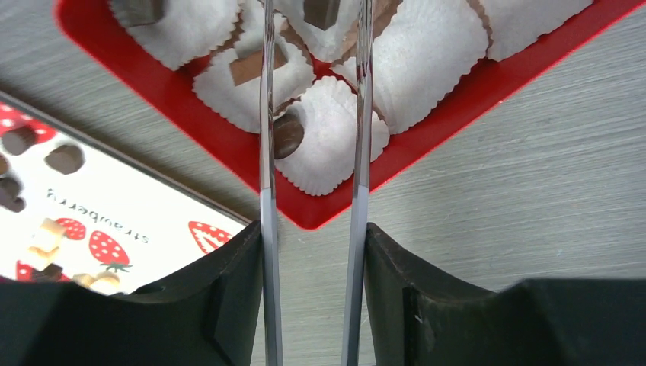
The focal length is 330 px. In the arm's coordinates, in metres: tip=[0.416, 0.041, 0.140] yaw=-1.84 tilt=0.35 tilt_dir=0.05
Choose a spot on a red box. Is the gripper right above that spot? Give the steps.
Red box: pixel (305, 211)
Where the gripper would land: (332, 128)
Offset right in the picture ~ -0.017 m
Offset up in the picture ~ -0.052 m
Picture right, in the arm's axes = (cos(yaw), sin(yaw)) = (cos(-1.84), sin(-1.84)) = (-0.266, -0.964)
Picture up, in the arm's axes = (-sin(yaw), cos(yaw)) = (0.964, -0.266)
Move = offset right * picture right + offset up * picture up = -0.017 * (-0.266, -0.964) + (-0.052) * (0.964, -0.266) = (-0.046, 0.030) m
New position = tip + move = (0.416, 0.041) + (-0.046, 0.030) = (0.370, 0.071) m
Length of the move = sqrt((-0.046)**2 + 0.030**2) = 0.055 m
Lined up (within 0.02 m)? 0.055 >= 0.02, so no
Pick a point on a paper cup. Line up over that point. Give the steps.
Paper cup: pixel (329, 156)
Where the gripper would land: (332, 128)
Offset right in the picture ~ -0.002 m
Offset up in the picture ~ -0.026 m
Picture right, in the arm's axes = (cos(yaw), sin(yaw)) = (cos(-1.84), sin(-1.84)) = (-0.266, -0.964)
Picture up, in the arm's axes = (-sin(yaw), cos(yaw)) = (0.964, -0.266)
Move = offset right * picture right + offset up * picture up = -0.002 * (-0.266, -0.964) + (-0.026) * (0.964, -0.266) = (-0.025, 0.009) m
New position = tip + move = (0.416, 0.041) + (-0.025, 0.009) = (0.391, 0.050) m
Length of the move = sqrt((-0.025)**2 + 0.009**2) = 0.027 m
Lined up to begin with (within 0.02 m)? 0.027 >= 0.02, so no
